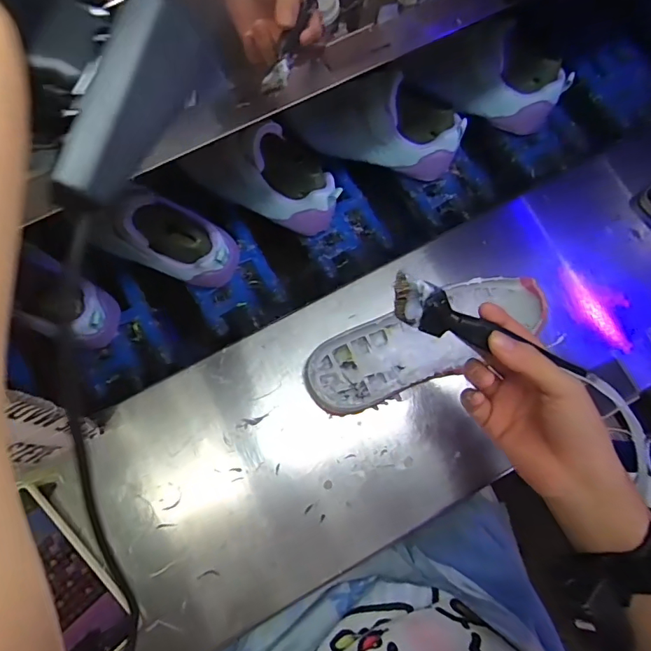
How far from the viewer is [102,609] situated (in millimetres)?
414

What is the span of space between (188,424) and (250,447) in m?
0.065

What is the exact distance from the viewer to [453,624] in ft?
1.407

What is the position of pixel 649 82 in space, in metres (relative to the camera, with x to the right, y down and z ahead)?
(0.405, -0.304, 0.589)

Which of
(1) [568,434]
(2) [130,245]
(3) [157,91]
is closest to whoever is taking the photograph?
(3) [157,91]

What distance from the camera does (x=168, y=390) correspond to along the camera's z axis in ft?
1.526

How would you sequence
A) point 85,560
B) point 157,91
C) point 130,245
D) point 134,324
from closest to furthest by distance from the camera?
point 157,91
point 85,560
point 130,245
point 134,324

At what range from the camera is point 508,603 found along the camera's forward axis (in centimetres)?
49.1

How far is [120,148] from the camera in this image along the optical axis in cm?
14.0

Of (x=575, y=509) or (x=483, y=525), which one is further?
(x=483, y=525)

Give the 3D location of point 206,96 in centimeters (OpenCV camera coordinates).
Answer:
(-11.2, -21.6, 44.3)

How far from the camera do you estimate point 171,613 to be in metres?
0.422

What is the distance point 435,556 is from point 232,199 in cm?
46.1

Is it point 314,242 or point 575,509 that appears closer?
point 575,509

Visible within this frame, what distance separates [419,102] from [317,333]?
267 mm

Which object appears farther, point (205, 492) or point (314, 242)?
point (314, 242)

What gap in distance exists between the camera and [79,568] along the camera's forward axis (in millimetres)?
418

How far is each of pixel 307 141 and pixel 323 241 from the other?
0.405 feet

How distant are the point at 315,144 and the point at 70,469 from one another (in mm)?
435

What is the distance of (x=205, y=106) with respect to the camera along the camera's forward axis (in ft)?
1.470

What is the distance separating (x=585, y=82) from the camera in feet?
1.994

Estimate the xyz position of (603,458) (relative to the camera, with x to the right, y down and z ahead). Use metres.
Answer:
(0.178, 0.085, 0.302)

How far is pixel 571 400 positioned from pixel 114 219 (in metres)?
0.425
